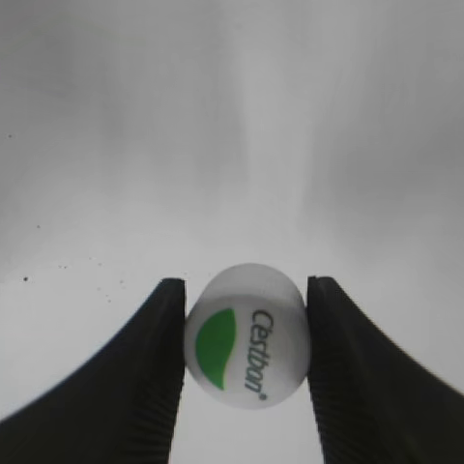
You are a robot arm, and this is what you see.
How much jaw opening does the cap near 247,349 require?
2.8 cm

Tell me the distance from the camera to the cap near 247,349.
10.5 cm

